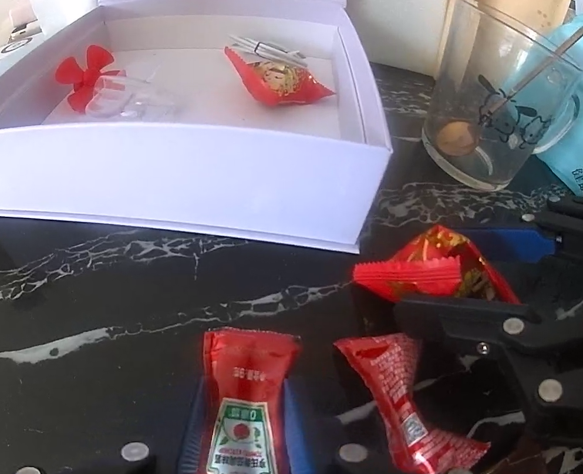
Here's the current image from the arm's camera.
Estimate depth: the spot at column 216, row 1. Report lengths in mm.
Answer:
In this image, the depth of the spot at column 216, row 1 is roughly 264 millimeters.
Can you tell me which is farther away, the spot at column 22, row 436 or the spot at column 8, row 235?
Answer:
Between the spot at column 8, row 235 and the spot at column 22, row 436, the one that lies farther from the camera is the spot at column 8, row 235.
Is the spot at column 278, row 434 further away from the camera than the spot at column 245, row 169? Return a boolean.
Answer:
false
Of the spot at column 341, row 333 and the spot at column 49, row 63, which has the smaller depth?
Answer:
Depth-wise, of the spot at column 341, row 333 and the spot at column 49, row 63, the nearer is the spot at column 341, row 333.
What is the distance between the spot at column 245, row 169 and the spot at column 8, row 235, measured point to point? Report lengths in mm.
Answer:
The spot at column 245, row 169 and the spot at column 8, row 235 are 135 millimeters apart.
